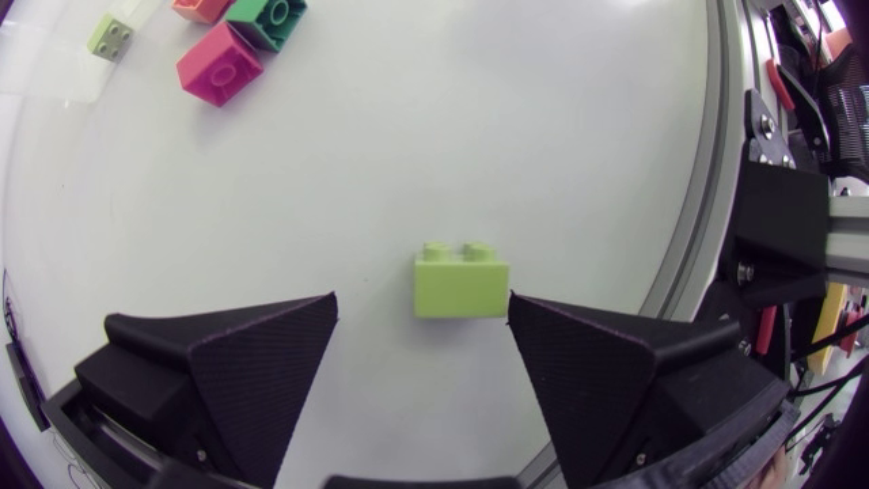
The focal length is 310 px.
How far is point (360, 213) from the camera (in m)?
0.130
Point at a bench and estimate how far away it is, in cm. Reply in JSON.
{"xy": [406, 136], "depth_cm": 12.9}
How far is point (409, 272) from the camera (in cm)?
13.0
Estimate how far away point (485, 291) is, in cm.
9.7
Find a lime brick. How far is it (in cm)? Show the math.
Position in the image: (462, 283)
Edges: (413, 280), (508, 280)
Apparent span = 508 - 413 = 95 px
True span: about 3.1 cm
Distance from the camera = focal length * true span / apparent span = 310 * 3.1 / 95 = 10.1 cm
